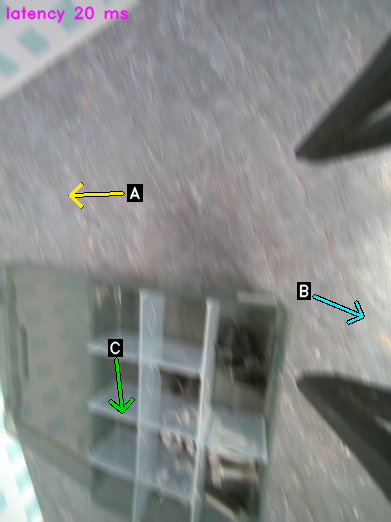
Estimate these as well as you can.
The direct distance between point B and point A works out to 36 cm.
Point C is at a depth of 24 cm.
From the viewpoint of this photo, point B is 22 cm away.
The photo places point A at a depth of 30 cm.
